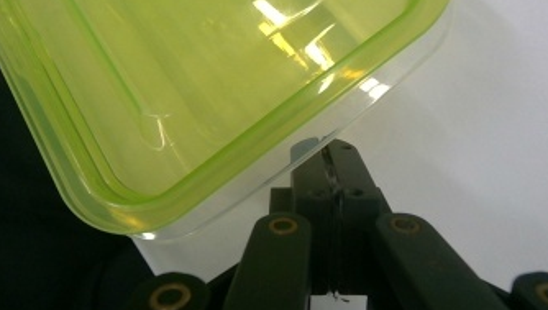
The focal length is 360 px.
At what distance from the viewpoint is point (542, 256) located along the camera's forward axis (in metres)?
0.113

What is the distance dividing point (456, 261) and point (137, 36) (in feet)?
0.557

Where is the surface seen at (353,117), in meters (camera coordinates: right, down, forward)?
(0.028, -0.013, 0.122)

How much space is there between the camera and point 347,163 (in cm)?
9.1

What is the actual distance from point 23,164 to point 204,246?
0.596ft

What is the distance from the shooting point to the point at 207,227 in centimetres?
14.7

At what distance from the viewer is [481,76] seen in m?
0.128

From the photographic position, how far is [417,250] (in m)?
0.063

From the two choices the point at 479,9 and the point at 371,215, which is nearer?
the point at 371,215

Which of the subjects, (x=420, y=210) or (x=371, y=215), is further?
(x=420, y=210)

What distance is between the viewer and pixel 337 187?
81 mm

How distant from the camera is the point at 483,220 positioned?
4.67 inches

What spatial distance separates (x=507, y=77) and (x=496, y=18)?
0.079 feet

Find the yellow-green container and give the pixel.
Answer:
[196,66]

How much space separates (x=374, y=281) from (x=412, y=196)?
6.1cm

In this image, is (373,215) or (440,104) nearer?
(373,215)

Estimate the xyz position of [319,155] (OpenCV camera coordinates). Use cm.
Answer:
(1.3, 0.0, 10.2)

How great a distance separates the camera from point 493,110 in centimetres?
12.5
